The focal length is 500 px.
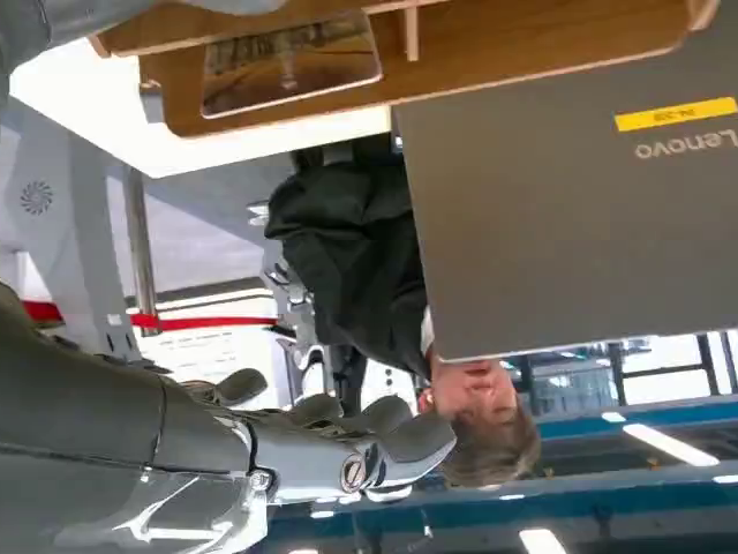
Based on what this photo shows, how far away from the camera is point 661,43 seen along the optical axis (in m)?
0.184

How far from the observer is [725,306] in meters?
0.315

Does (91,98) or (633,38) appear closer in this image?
(633,38)

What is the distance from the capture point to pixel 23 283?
344.2 cm

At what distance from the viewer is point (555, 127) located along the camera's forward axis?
1.166 feet

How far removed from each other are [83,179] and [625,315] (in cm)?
145.6

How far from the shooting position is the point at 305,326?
2.074 meters

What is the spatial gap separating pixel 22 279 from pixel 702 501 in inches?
209.08

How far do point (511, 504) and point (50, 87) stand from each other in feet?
14.318

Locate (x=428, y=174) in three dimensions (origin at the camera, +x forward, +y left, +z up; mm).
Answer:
(354, -40, 71)

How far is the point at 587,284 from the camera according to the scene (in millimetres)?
325

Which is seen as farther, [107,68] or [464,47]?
[107,68]

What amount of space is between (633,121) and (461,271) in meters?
0.156

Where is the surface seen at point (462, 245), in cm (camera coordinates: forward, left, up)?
(33.8, -6.1, 2.1)

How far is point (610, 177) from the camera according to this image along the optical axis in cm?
34.2

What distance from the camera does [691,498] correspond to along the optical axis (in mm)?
3921
